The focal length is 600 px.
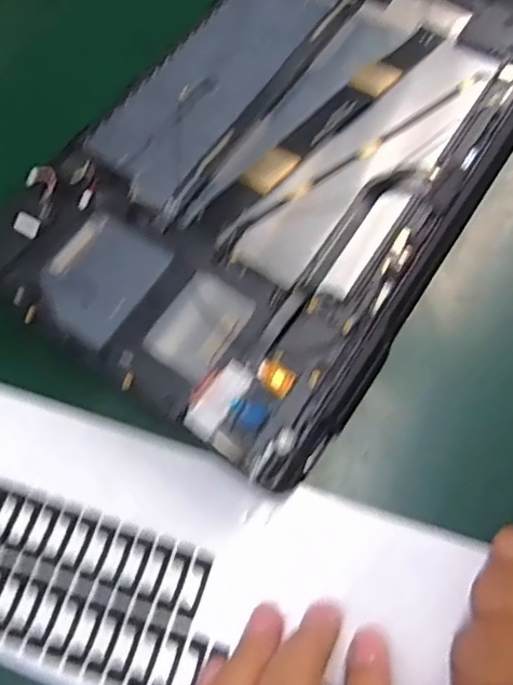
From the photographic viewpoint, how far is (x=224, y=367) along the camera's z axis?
21.0 centimetres

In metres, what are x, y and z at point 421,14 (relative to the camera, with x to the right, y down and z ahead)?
(0.075, -0.150, 0.250)

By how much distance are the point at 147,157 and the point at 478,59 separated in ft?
0.487

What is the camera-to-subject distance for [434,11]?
24.9 cm

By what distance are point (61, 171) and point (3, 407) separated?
93 millimetres

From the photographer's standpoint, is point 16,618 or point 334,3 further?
point 334,3

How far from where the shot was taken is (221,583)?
0.215 m

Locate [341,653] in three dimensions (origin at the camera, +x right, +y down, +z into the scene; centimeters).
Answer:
(2.7, 9.3, 20.3)

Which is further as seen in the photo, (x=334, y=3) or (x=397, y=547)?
(x=334, y=3)

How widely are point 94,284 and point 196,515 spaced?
0.089 m

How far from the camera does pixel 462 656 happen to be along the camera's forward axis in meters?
0.169

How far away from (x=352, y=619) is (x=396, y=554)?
0.023 metres

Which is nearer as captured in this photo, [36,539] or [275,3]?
[36,539]

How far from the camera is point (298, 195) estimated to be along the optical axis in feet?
0.752

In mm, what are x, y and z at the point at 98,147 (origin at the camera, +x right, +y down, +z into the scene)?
(-65, -82, 249)

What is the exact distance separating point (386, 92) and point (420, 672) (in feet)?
0.678

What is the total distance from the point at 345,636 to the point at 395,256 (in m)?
0.123

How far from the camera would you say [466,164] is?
223mm

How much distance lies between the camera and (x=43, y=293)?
0.766ft

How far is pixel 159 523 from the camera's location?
8.77 inches

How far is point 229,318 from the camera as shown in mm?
217

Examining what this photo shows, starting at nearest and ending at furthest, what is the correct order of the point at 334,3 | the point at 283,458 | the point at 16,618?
1. the point at 283,458
2. the point at 16,618
3. the point at 334,3

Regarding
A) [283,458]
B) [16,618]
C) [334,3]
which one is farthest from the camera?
[334,3]
